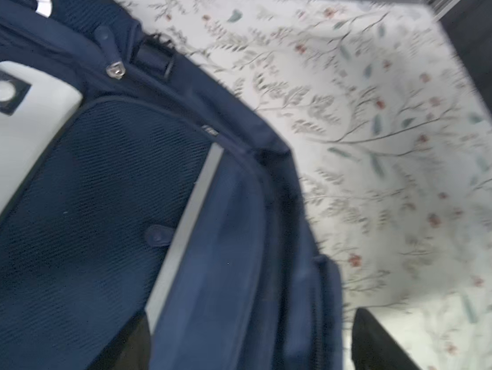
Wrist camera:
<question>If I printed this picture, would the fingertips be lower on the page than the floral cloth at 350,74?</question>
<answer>yes</answer>
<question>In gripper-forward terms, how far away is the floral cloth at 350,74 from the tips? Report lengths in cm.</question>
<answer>34.1</answer>
